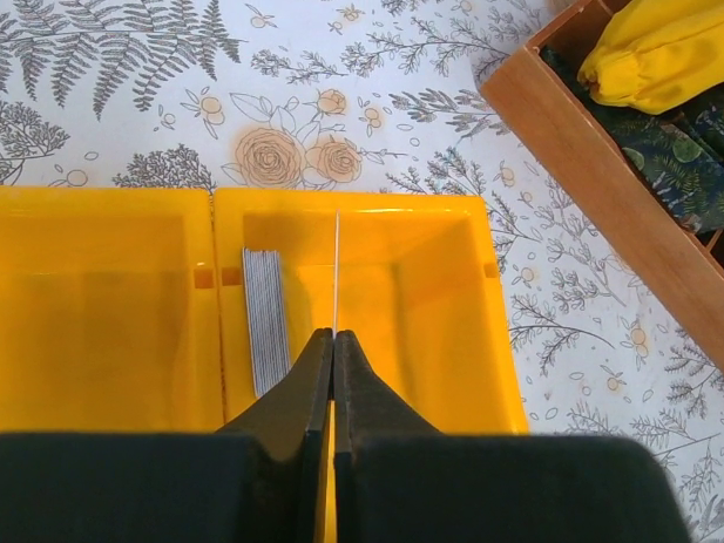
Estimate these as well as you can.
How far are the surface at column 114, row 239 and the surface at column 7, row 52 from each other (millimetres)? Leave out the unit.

138

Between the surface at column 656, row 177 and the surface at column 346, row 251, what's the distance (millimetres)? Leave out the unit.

197

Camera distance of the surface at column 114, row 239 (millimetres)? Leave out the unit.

197

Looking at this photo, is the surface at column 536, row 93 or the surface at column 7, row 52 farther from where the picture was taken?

surface at column 536, row 93

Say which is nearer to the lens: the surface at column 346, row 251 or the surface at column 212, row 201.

surface at column 212, row 201

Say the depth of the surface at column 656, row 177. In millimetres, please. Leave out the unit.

307

